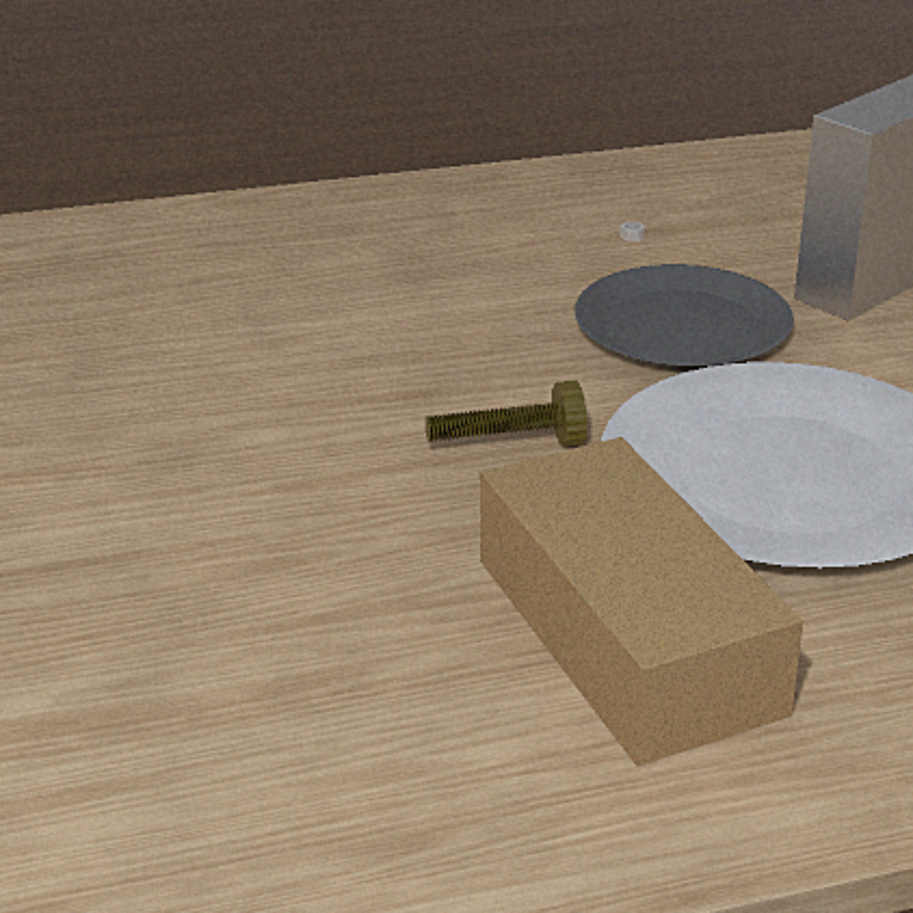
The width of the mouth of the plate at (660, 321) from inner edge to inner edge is 14.0 centimetres.
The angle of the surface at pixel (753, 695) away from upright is 0 degrees.
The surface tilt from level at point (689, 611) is 0 degrees.
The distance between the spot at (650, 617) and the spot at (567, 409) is 23.7 centimetres.
